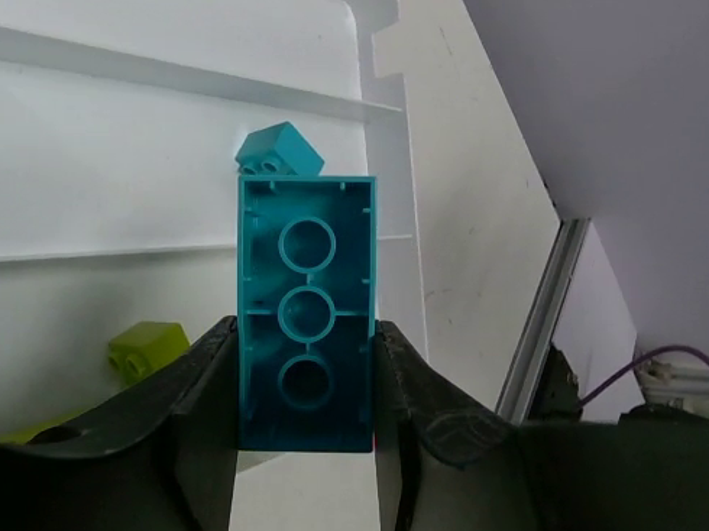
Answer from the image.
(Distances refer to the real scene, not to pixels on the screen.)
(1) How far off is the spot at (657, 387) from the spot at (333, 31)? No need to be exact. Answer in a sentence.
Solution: That's roughly 28 inches.
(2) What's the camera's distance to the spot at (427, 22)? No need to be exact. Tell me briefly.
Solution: Estimated at 18 inches.
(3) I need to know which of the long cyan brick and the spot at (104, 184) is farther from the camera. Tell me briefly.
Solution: Farther: the spot at (104, 184)
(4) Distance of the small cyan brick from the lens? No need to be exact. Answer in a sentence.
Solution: It's 11 inches away.
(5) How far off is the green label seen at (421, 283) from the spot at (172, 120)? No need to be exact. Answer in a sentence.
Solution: I can't answer that: there isn't a green label in the photo.
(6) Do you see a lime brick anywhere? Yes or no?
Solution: Yes
